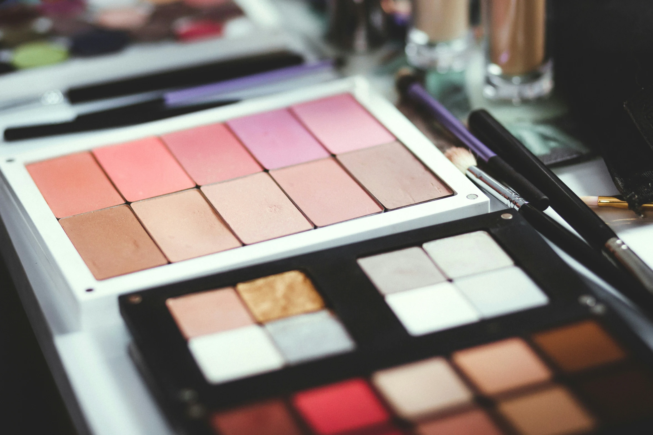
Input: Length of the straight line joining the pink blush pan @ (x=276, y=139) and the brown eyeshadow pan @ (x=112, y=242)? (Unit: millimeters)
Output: Roughly 76 mm.
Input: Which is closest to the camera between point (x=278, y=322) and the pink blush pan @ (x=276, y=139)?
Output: Point (x=278, y=322).
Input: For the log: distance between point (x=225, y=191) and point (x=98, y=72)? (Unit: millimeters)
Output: Roughly 99 mm.
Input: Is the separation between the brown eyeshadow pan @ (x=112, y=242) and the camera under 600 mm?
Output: Yes.
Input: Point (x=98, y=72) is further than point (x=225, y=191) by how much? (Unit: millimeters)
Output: Roughly 66 mm.
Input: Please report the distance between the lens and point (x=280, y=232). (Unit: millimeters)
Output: Roughly 351 mm.
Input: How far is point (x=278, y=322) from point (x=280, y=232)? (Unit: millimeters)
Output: Roughly 40 mm.
